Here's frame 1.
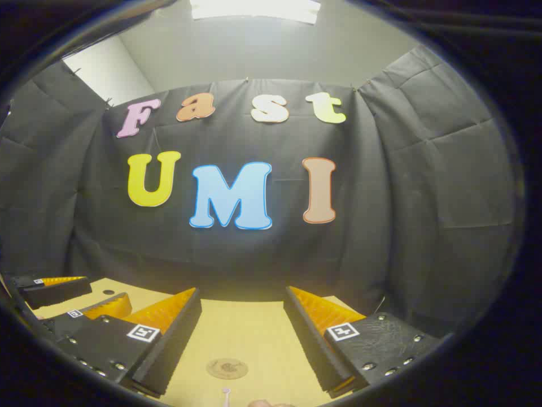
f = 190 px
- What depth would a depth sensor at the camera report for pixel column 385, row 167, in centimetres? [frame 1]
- Approx. 78.3 cm
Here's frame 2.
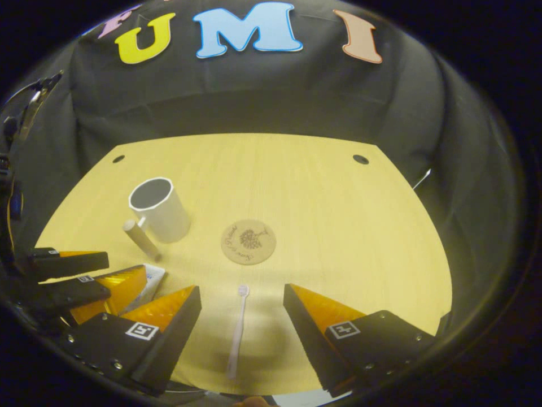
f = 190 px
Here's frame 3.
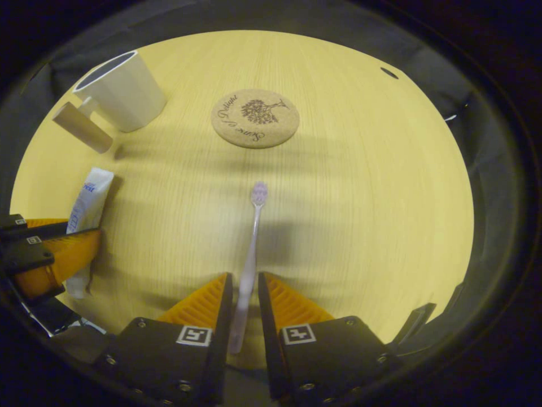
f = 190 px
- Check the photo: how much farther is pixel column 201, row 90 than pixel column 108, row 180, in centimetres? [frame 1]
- Approx. 14.3 cm
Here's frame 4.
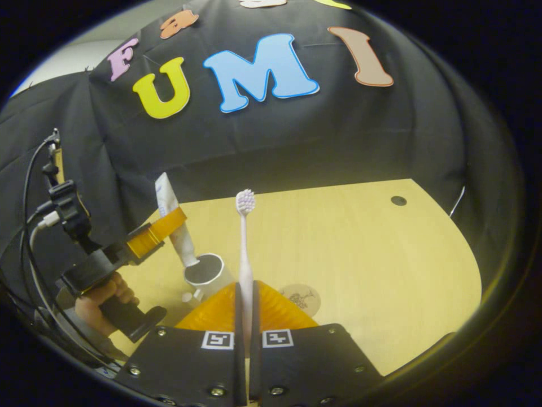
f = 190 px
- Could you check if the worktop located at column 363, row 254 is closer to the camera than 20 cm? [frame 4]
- No
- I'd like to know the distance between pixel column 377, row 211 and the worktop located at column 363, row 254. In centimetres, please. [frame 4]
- Approx. 18.7 cm
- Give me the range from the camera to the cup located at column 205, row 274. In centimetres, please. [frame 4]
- Approx. 29.6 cm
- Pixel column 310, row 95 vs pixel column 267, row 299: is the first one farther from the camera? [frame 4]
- Yes
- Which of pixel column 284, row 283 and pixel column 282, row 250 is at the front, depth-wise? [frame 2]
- Pixel column 284, row 283
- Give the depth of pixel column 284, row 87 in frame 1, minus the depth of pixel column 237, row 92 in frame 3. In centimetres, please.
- 70.8 cm
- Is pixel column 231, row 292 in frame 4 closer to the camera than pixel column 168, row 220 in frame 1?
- Yes
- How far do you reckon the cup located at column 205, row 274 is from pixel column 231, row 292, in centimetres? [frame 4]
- Approx. 21.1 cm
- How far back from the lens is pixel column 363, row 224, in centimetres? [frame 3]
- Approx. 16.5 cm
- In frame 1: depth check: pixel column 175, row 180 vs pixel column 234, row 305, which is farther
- Pixel column 175, row 180
